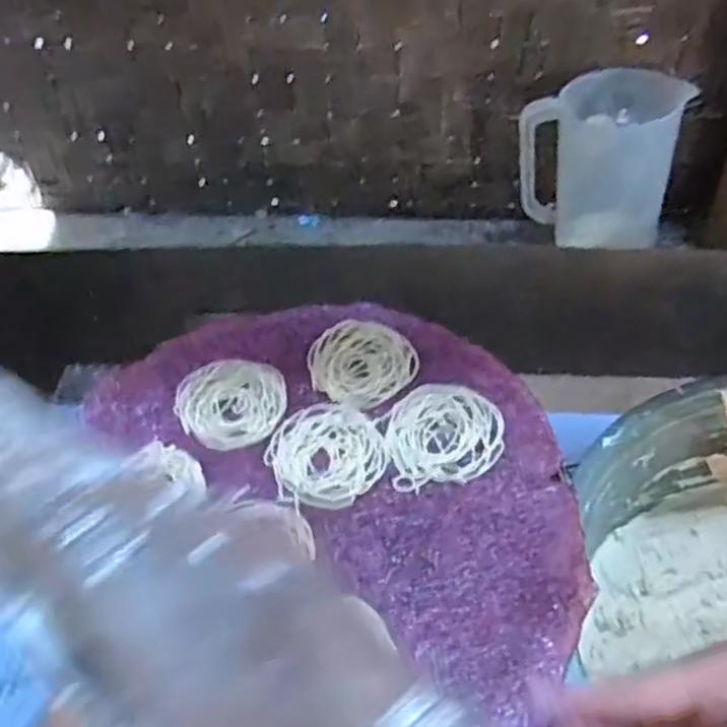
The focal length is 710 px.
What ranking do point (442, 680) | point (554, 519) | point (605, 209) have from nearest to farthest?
point (442, 680) < point (554, 519) < point (605, 209)

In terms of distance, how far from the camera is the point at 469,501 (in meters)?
0.469

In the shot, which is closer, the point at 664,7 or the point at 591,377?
the point at 664,7

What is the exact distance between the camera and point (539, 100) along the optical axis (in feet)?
2.217

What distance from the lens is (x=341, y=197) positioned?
831mm

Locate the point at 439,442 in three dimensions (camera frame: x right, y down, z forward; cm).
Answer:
(5.3, 5.5, 49.6)

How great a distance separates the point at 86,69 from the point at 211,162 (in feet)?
0.510

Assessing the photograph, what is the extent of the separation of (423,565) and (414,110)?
486 mm

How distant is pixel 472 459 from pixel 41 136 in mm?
631

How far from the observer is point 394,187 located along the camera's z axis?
0.815 meters

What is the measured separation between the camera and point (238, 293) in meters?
0.773

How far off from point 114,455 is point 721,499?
57.7cm

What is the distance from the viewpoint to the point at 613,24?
64.7 centimetres

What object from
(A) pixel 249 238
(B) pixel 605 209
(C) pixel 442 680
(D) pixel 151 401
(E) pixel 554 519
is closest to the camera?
(C) pixel 442 680

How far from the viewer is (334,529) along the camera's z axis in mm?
460

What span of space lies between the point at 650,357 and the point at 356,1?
1.525ft

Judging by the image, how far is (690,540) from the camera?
2.046ft

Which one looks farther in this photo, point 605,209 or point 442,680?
point 605,209

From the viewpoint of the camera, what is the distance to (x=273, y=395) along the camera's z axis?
0.529 m

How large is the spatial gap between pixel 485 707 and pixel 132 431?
11.92 inches

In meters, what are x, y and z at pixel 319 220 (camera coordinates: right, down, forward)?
(-0.053, -0.172, 0.849)

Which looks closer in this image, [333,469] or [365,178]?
[333,469]

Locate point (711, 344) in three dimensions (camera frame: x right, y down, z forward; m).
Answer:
(0.366, -0.020, 0.741)
